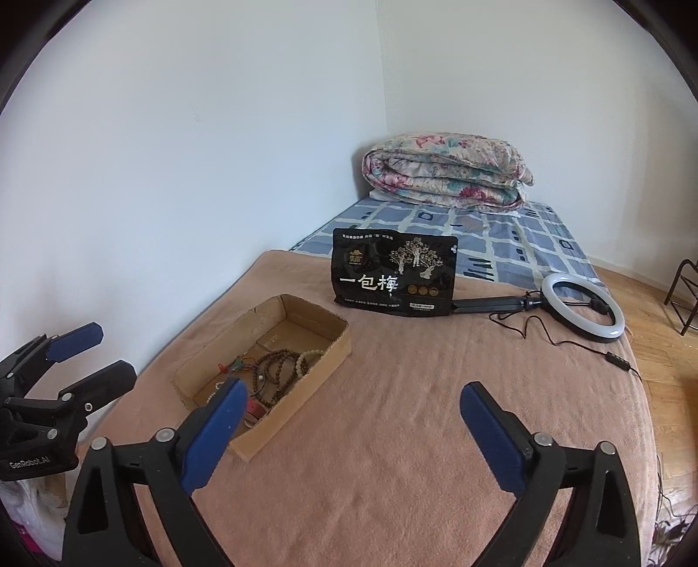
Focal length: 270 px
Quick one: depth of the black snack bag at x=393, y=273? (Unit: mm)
499 mm

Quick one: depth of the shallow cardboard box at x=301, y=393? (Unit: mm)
346 mm

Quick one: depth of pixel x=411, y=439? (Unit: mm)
310 mm

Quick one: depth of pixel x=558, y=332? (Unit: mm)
422 mm

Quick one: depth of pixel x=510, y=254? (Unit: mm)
714 mm

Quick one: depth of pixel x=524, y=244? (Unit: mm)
766 mm

